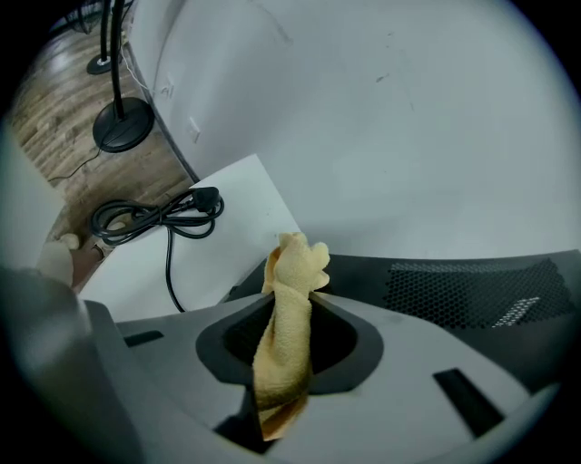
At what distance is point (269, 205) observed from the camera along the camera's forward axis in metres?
0.28

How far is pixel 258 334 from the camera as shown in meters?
0.08

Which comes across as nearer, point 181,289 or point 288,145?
point 181,289

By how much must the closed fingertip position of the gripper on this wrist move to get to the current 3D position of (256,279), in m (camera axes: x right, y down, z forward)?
(-0.047, 0.028, 0.093)

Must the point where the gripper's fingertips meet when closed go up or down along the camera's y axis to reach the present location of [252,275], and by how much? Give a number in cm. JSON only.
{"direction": "down", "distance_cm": 2.6}

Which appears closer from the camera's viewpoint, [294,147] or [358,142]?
[358,142]

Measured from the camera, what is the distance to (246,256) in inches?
9.53

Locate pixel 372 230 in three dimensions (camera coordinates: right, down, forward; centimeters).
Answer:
(23.2, 0.9, 35.9)

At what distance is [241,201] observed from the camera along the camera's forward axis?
0.24 meters

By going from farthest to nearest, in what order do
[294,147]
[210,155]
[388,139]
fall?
[210,155] > [294,147] > [388,139]

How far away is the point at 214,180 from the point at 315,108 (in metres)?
0.25

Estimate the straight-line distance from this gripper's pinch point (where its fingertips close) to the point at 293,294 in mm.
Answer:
17

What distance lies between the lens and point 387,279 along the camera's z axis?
0.11 meters

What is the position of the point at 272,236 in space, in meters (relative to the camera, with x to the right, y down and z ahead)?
(-0.040, 0.020, 0.289)

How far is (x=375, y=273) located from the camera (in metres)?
0.12

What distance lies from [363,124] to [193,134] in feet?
2.21

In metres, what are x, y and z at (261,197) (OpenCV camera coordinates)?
(-0.060, -0.061, 0.270)

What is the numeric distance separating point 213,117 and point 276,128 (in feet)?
0.90

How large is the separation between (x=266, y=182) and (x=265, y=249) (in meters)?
0.14

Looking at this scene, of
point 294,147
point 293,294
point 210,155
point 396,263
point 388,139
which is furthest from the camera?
point 210,155

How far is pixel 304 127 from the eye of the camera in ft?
0.90

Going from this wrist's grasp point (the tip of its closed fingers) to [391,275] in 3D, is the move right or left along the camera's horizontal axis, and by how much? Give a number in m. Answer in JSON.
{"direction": "right", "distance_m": 0.104}

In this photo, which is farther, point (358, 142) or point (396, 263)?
point (358, 142)

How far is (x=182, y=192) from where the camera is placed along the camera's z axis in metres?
0.16

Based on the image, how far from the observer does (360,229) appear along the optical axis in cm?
37.9

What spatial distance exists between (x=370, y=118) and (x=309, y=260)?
11.33 inches

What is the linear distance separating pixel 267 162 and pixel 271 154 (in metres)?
0.03
